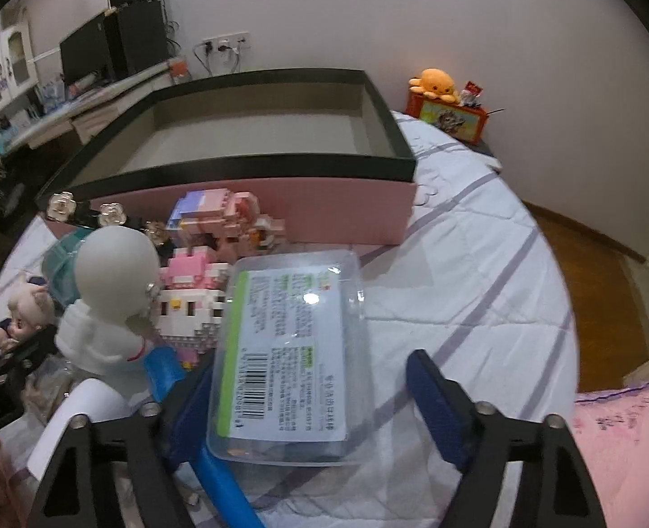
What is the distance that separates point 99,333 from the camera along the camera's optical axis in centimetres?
8.6

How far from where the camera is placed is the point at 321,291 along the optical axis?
0.108 metres

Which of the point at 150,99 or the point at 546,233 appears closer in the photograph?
the point at 150,99

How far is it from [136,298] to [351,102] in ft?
1.011

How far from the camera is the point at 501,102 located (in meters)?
0.962

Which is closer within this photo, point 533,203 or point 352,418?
point 352,418

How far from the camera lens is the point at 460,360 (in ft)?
0.396

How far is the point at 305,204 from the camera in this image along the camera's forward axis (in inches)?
5.72

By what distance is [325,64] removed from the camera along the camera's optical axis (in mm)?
1007

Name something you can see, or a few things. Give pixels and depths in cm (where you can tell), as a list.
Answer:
- pink block toy (195, 306): 11.2 cm
- clear plastic case (294, 356)

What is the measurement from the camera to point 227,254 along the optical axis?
0.133m

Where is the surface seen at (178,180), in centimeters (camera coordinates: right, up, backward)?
(-7.8, 4.6, -13.1)

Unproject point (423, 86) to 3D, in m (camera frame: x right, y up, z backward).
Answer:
(0.390, 0.699, -0.875)

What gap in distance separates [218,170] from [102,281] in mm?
78

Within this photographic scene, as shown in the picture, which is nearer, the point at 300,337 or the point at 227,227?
the point at 300,337

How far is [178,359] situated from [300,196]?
0.101 m

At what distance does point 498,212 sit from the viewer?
7.76 inches

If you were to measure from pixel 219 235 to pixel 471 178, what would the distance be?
22.2cm
